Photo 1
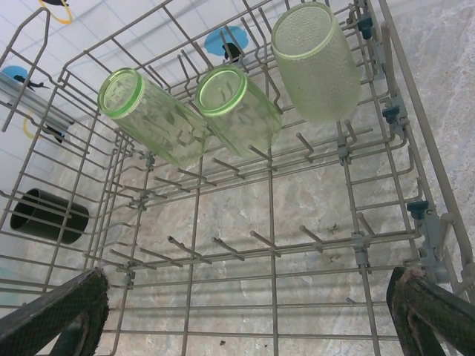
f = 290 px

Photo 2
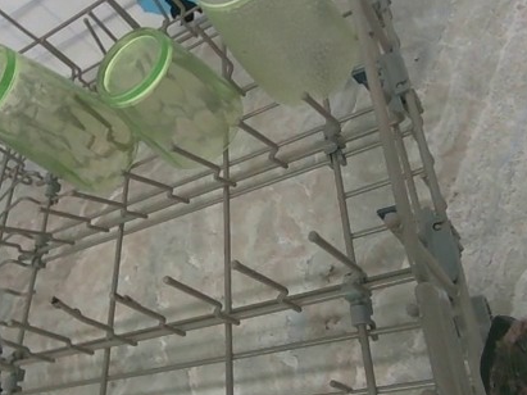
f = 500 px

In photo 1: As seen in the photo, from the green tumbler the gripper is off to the right.
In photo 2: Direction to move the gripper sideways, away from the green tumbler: right.
